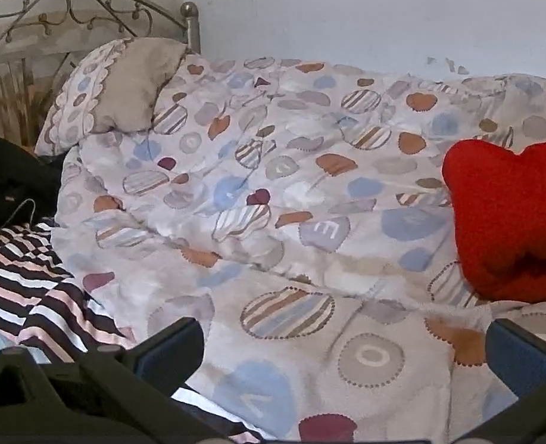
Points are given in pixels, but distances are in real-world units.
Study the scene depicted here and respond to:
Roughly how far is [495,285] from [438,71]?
1453 millimetres

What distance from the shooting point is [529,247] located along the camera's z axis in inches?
11.89

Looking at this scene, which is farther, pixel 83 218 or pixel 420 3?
pixel 420 3

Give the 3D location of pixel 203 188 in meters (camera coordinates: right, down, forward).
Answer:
(-0.113, -0.054, 0.705)

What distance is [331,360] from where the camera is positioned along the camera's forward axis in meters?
0.31

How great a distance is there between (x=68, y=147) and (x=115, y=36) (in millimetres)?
894

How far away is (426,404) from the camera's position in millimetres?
248

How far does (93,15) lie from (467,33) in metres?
1.43

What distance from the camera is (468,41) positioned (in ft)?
4.77

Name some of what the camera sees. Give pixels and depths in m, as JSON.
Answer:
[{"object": "patterned quilt", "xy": [281, 219], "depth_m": 0.554}]

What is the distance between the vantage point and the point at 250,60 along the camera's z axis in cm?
105.3

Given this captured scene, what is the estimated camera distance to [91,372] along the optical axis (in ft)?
0.28

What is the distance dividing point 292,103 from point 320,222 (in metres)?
0.39

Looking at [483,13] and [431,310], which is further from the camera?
[483,13]

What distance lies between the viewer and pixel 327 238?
19.18 inches

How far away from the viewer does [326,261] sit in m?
0.45

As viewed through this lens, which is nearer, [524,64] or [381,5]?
[524,64]

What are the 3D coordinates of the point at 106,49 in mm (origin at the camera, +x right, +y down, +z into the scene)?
(-451, -441, 1040)
